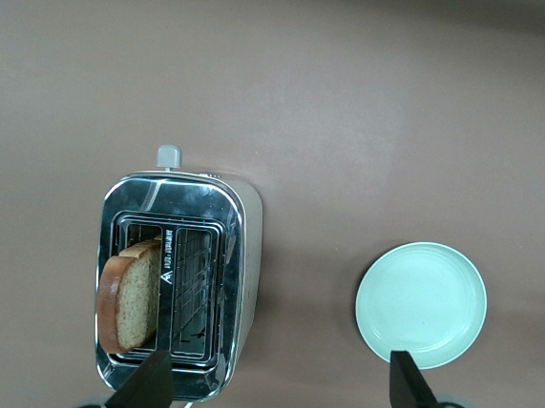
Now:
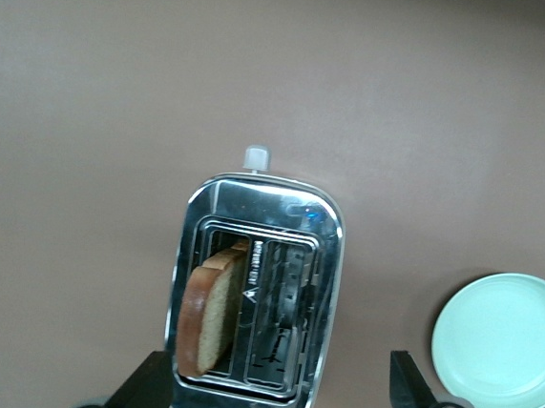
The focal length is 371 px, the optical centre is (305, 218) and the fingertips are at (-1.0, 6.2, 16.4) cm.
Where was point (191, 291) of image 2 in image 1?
[106, 277]
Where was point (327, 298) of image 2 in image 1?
[235, 275]
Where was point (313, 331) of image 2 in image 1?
[225, 304]
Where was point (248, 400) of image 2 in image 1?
[176, 371]
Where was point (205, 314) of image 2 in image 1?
[121, 297]
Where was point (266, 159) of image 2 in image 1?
[178, 157]
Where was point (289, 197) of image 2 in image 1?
[192, 189]
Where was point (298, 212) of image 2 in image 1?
[200, 201]
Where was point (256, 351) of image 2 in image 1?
[181, 328]
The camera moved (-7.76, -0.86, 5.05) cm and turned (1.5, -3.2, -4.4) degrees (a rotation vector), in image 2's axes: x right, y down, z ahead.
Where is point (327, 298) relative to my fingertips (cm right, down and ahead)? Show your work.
Match in image 1: (235, 275)
Lens distortion: small
Without the rotation = (235, 275) rotated by (-1.5, 3.2, 4.4) degrees = (251, 280)
Parallax in x = 251 - 327 = -76 px
Pixels from centre = 251 - 305 = -54 px
Depth = (focal length * move right - pixels from centre * move ahead) / parallax = (371 * (-7.76) - (-54) * 5.05) / (-76) = (-2878.96 - (-272.7)) / (-76) = -2606.26 / (-76) = 34.3 cm
Right of the camera = (x - centre x) * depth / focal length = (327 - 305) * 34.3 / 371 = 2.0 cm
Down from the camera = (y - centre y) * depth / focal length = (298 - 218) * 34.3 / 371 = 7.4 cm
Offset = (right, down, depth) - fingertips = (2.0, 7.4, 34.3) - (-1.0, 6.2, 16.4) = (3.0, 1.2, 17.9) cm
Between the fingers? no
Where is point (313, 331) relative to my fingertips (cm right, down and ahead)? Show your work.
Match in image 1: (225, 304)
Lens distortion: small
Without the rotation = (225, 304) rotated by (-1.5, 3.2, 4.4) degrees = (239, 308)
Parallax in x = 239 - 313 = -74 px
Pixels from centre = 239 - 305 = -66 px
Depth = (focal length * move right - pixels from centre * move ahead) / parallax = (371 * (-7.76) - (-66) * 5.05) / (-74) = (-2878.96 - (-333.3)) / (-74) = -2545.66 / (-74) = 34.4 cm
Right of the camera = (x - centre x) * depth / focal length = (313 - 305) * 34.4 / 371 = 0.7 cm
Down from the camera = (y - centre y) * depth / focal length = (331 - 218) * 34.4 / 371 = 10.5 cm
Offset = (right, down, depth) - fingertips = (0.7, 10.5, 34.4) - (-1.0, 6.2, 16.4) = (1.7, 4.3, 18.0) cm
Between the fingers? no
